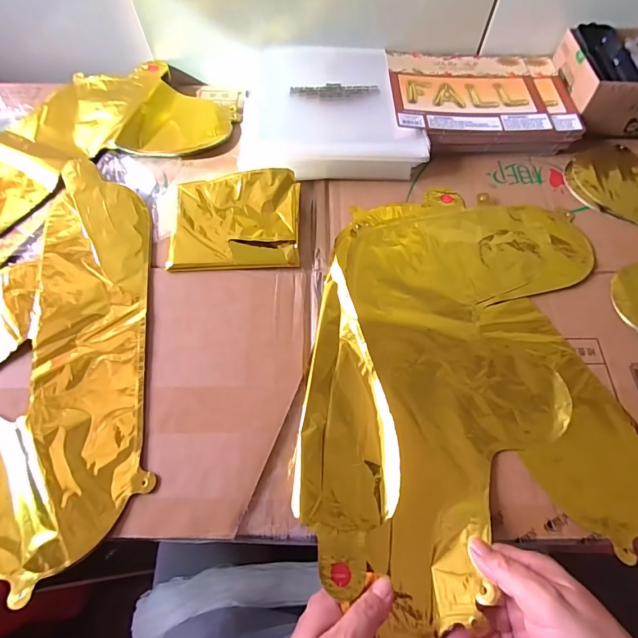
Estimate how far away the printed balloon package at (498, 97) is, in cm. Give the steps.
Edges: (393, 103), (576, 108)
Real size ≈ 24.1 cm
Size in the image = √((576 - 393)² + (108 - 103)²) = 183 px
Focal length ≈ 390 px
Distance from the camera = focal length · real size / size in the image = 390 · 24.1 / 183 = 51.4 cm
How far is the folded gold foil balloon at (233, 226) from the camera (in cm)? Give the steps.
Edges: (174, 221), (299, 221)
Real size ≈ 13.7 cm
Size in the image = 299 - 174 = 125 px
Distance from the camera = focal length · real size / size in the image = 390 · 13.7 / 125 = 42.7 cm
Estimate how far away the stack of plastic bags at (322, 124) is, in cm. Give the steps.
Edges: (240, 140), (428, 140)
Real size ≈ 24.4 cm
Size in the image = 428 - 240 = 188 px
Distance from the camera = focal length · real size / size in the image = 390 · 24.4 / 188 = 50.6 cm
